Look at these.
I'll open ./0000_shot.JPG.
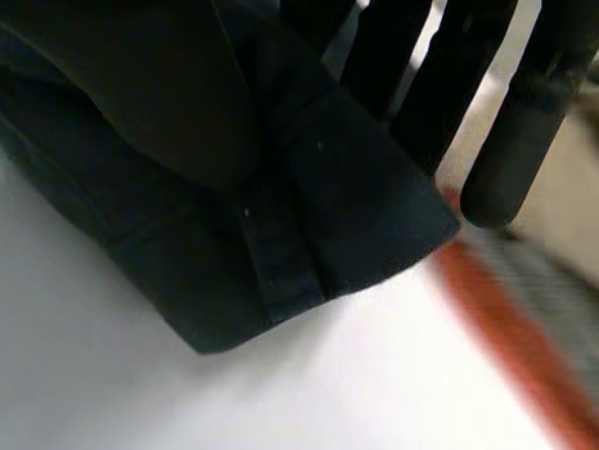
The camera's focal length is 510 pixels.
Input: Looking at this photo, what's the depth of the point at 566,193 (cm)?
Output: 21.5 cm
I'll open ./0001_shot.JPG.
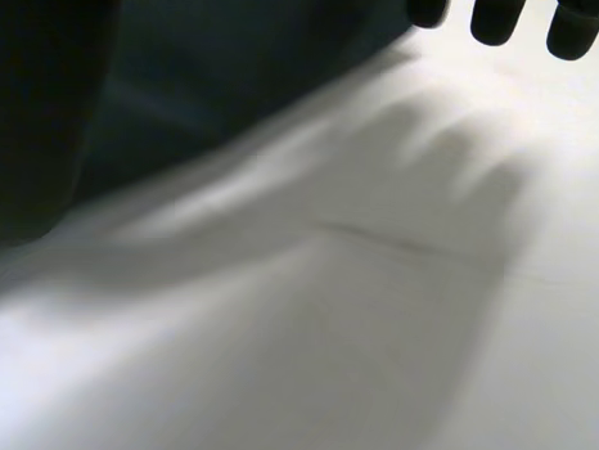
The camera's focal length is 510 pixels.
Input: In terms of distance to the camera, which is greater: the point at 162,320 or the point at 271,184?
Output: the point at 271,184
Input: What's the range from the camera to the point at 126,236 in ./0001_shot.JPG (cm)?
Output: 14.1 cm
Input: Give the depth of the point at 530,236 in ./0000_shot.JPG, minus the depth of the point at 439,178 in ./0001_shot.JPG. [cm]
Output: 4.1 cm
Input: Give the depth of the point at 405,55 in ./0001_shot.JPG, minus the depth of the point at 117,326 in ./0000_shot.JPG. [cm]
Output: 8.9 cm
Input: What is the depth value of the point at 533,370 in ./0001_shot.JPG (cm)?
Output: 13.8 cm
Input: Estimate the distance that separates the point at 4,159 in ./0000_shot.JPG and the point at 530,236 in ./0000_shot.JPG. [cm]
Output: 20.8 cm
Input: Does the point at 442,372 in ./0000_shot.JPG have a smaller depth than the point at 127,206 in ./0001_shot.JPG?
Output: no
